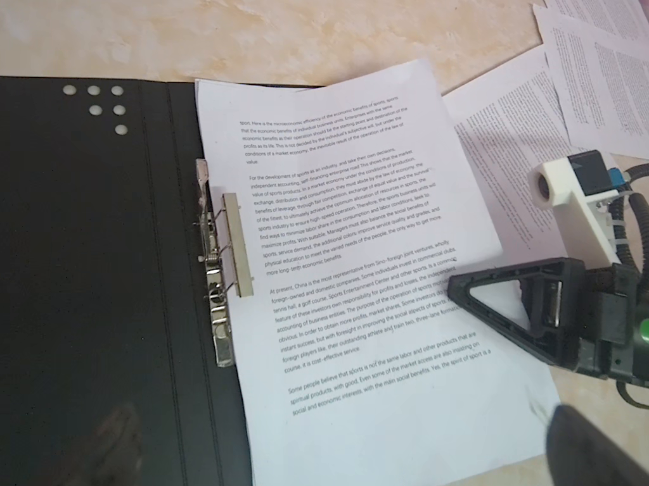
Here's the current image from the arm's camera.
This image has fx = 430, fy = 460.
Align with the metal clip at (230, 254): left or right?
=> left
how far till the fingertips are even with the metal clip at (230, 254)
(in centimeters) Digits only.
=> 18.0
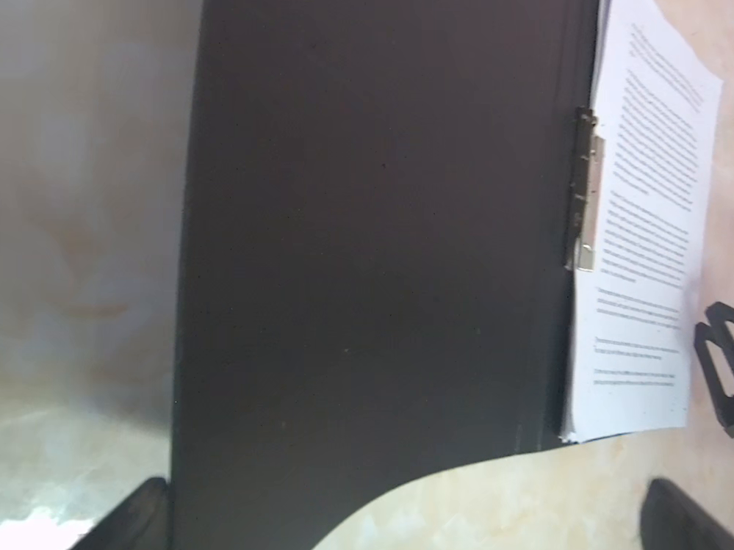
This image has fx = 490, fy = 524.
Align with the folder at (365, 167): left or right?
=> left
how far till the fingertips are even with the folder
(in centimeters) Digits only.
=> 11.3
